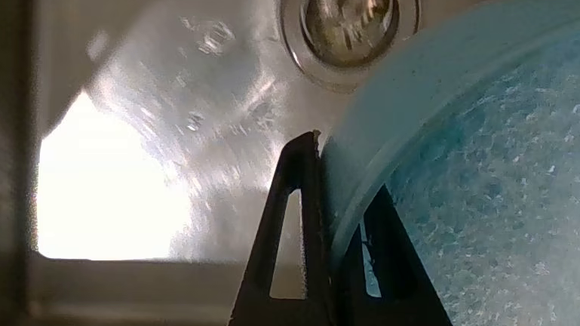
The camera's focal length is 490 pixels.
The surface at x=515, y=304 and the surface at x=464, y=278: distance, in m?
around 0.019 metres
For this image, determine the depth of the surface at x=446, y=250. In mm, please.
around 168 millimetres
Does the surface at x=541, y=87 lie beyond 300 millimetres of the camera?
no
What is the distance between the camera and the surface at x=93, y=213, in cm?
around 39.5 centimetres
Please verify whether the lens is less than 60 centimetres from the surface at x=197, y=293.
yes
